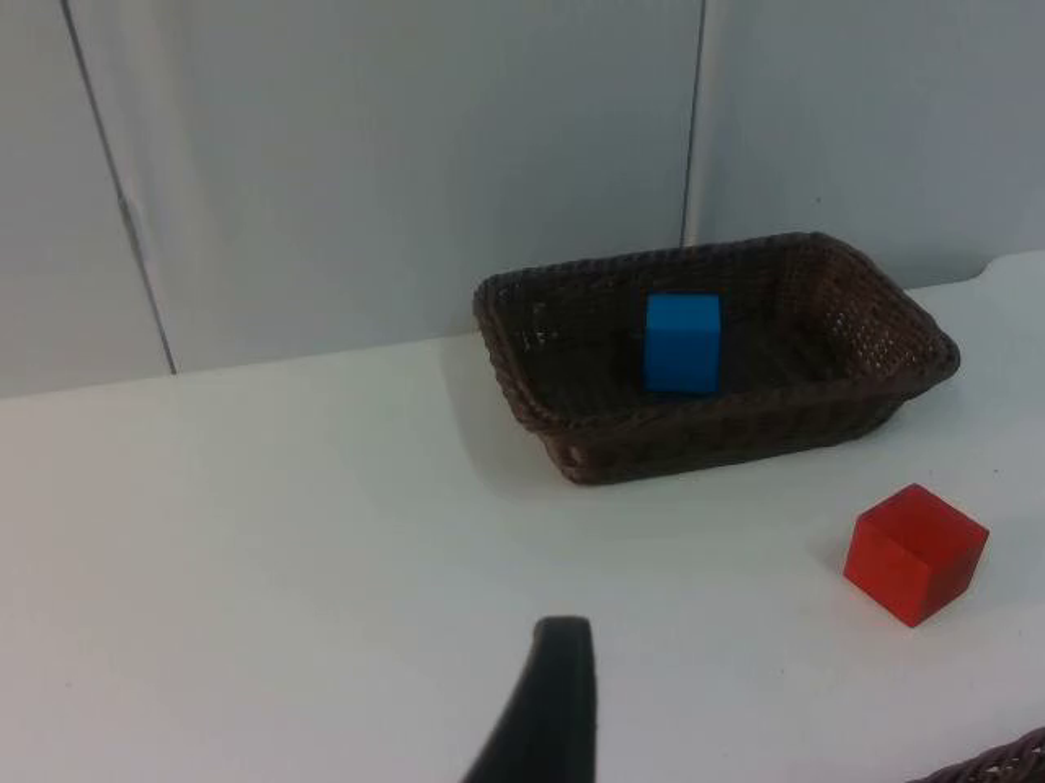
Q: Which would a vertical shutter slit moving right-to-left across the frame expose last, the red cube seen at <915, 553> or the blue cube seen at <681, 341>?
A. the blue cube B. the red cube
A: A. the blue cube
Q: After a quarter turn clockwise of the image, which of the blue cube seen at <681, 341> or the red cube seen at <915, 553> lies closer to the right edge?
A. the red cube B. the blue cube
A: B. the blue cube
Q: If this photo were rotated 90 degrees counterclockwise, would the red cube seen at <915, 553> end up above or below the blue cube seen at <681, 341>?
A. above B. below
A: A. above
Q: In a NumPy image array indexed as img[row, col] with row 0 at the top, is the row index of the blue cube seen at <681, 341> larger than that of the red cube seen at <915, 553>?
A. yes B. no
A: B. no
